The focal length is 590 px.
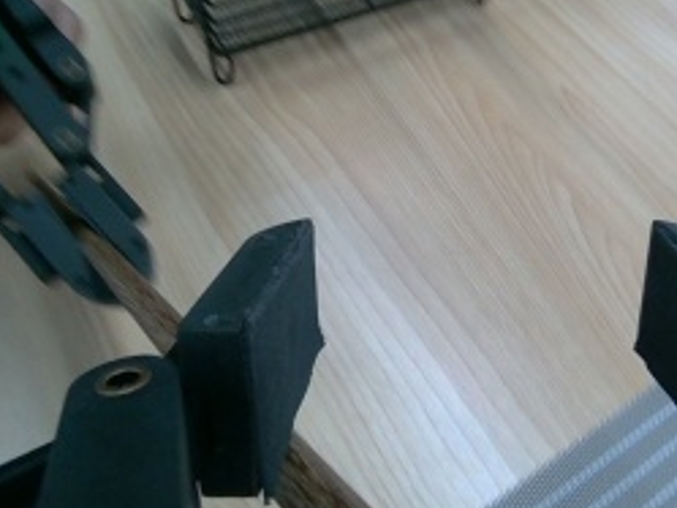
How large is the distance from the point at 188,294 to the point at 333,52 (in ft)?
0.607

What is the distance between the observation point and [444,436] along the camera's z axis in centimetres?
25.9

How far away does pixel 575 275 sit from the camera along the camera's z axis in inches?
11.69

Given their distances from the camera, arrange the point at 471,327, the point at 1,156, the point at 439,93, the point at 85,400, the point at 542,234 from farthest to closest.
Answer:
the point at 439,93, the point at 1,156, the point at 542,234, the point at 471,327, the point at 85,400

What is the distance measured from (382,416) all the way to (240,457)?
0.651 ft

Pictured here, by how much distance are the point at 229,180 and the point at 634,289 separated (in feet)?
0.737

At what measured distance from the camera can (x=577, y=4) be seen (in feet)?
1.353

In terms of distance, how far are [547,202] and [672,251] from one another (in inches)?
9.73

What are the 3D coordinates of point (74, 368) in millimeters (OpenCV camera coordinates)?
(-114, 50, 281)

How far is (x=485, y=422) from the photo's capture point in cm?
26.1

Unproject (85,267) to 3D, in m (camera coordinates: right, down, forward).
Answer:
(-0.069, 0.004, 0.177)

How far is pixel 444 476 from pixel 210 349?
207 millimetres

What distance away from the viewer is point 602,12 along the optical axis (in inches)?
16.06

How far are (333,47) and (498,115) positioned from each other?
11.8 cm

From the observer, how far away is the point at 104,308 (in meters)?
0.295

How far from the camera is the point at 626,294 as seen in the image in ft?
0.954

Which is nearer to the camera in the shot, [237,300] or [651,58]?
[237,300]

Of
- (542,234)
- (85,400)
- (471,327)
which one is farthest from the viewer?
(542,234)

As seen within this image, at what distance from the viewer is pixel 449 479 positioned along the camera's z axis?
0.250 meters

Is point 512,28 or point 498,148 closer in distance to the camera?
point 498,148

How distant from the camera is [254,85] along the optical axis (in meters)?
0.368

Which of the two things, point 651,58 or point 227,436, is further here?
point 651,58

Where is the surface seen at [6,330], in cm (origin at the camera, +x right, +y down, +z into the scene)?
(-14.7, 3.4, 29.1)
